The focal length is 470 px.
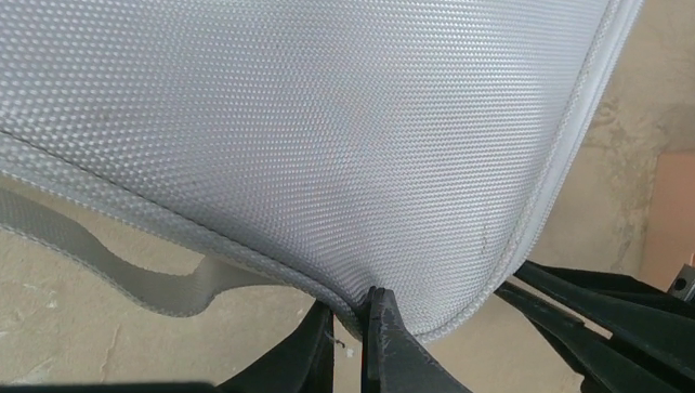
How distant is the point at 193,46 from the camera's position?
0.342 feet

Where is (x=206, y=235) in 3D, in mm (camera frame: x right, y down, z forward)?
(-33, 9, 112)

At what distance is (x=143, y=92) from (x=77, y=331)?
14.5 cm

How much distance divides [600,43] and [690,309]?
0.119 m

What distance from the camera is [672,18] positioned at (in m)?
0.367

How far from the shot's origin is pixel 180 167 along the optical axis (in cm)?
10.4

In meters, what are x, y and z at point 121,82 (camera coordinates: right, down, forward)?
(-0.045, -0.023, 0.099)

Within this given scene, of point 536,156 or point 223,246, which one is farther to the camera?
point 536,156

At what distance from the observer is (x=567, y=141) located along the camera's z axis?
0.167 m

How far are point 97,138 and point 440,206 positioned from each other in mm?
94

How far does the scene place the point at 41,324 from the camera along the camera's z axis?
7.61 inches

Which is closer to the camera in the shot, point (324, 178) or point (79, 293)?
point (324, 178)

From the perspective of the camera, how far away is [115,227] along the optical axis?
0.192m

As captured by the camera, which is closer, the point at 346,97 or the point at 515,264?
the point at 346,97

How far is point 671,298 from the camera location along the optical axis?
190 millimetres

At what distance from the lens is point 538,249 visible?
337mm

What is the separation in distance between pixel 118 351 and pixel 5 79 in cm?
15.2

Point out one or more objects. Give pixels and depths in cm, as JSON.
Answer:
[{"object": "grey underside", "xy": [297, 121], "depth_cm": 11.8}]
